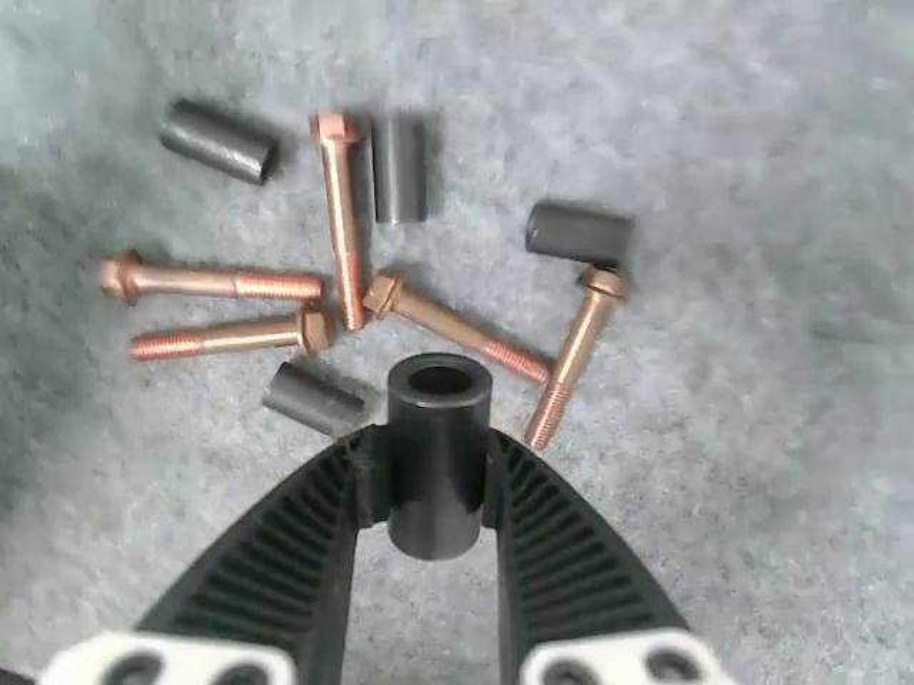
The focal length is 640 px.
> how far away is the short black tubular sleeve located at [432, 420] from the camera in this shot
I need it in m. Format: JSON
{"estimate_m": 0.116}
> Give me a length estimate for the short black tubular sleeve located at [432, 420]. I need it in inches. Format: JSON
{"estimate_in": 1.7}
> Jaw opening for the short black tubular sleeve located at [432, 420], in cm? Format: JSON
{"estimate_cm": 1.8}
